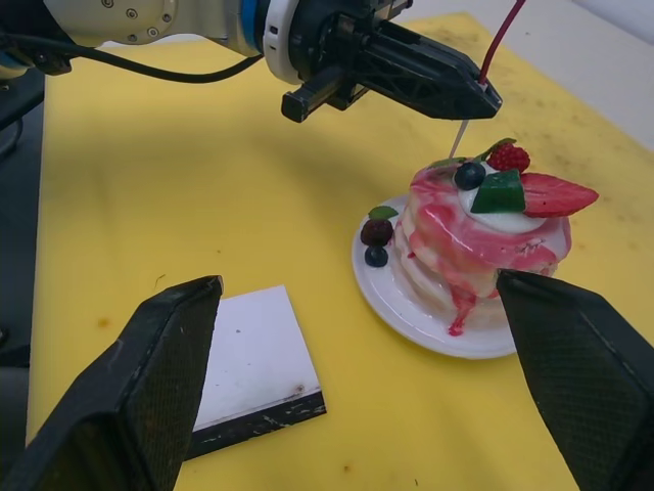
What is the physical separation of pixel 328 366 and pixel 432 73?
154mm

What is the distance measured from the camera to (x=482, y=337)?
0.207 m

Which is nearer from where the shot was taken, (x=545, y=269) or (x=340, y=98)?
(x=545, y=269)

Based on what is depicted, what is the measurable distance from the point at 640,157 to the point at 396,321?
0.309 m

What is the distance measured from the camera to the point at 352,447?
18.3 centimetres

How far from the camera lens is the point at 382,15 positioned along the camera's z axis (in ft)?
0.658

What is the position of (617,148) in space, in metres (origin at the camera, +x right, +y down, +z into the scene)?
(0.269, -0.086, 0.360)

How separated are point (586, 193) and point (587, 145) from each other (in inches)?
8.94

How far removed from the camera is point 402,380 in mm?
206

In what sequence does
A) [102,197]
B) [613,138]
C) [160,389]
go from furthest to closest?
1. [613,138]
2. [102,197]
3. [160,389]

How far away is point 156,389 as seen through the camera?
0.064 m

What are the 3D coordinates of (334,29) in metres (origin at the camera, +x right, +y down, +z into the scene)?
(0.005, -0.104, 0.194)

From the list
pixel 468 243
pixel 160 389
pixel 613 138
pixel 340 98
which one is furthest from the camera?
pixel 613 138

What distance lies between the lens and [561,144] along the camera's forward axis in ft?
1.162

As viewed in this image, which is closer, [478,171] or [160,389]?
[160,389]

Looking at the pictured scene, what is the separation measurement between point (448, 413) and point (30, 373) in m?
0.206

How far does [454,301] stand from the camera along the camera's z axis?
0.199 metres

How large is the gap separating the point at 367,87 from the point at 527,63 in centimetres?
34.7

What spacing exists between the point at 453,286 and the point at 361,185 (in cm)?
12.3

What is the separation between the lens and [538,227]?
18.2 cm

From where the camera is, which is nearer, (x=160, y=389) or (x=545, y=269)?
(x=160, y=389)

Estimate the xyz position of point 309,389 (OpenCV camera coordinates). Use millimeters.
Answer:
(-7, 71, 194)

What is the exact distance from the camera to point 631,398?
59mm
